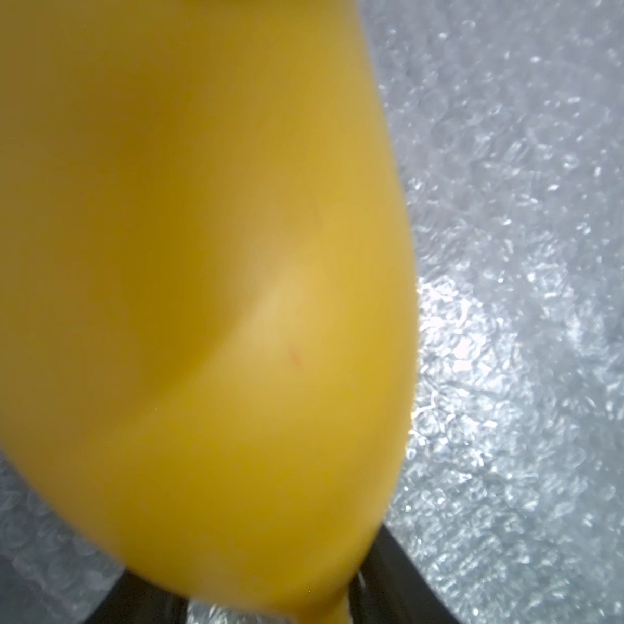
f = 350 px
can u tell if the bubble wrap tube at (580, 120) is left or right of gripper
right
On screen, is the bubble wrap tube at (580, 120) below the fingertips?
no
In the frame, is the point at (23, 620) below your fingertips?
yes
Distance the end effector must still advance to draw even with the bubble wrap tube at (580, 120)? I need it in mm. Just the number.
84
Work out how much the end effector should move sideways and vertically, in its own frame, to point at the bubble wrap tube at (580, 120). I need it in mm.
117 right, 90 up
